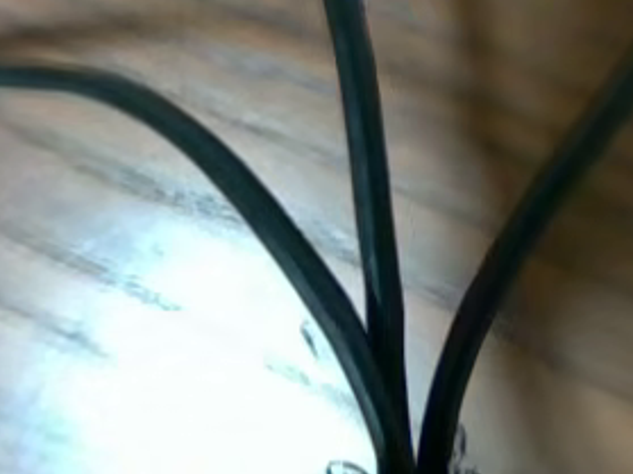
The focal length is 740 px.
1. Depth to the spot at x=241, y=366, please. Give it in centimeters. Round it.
Roughly 13 cm.
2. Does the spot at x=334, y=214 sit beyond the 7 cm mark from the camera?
Yep.
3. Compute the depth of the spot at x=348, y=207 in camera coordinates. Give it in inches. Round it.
Roughly 5 in.
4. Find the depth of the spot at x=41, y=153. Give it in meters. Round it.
Roughly 0.13 m.
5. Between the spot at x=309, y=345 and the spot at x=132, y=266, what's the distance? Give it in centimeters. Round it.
Roughly 3 cm.
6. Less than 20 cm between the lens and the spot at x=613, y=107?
Yep.
